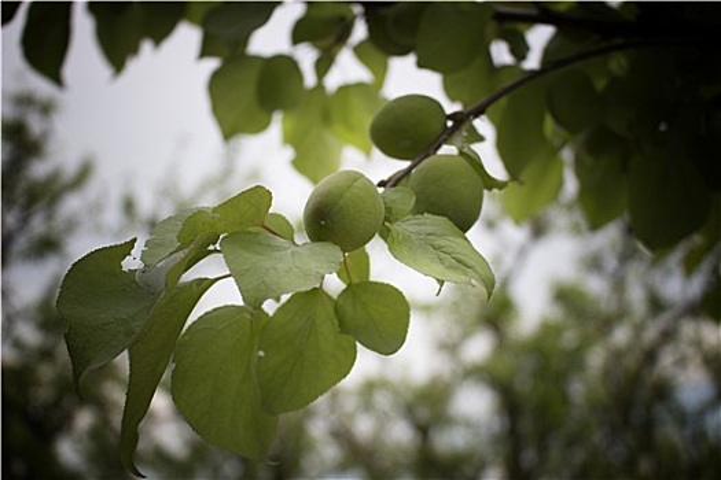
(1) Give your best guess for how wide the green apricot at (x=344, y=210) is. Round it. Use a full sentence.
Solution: The green apricot at (x=344, y=210) is approximately 0.04 m in width.
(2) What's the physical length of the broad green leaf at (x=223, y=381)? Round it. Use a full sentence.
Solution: The overall length of the broad green leaf at (x=223, y=381) works out to 0.07 m.
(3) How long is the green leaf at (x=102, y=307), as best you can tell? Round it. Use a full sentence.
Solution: The longest measurement of the green leaf at (x=102, y=307) is around 0.06 m.
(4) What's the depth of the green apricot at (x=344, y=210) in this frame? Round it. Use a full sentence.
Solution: The z-distance from the camera to the green apricot at (x=344, y=210) is 0.45 m.
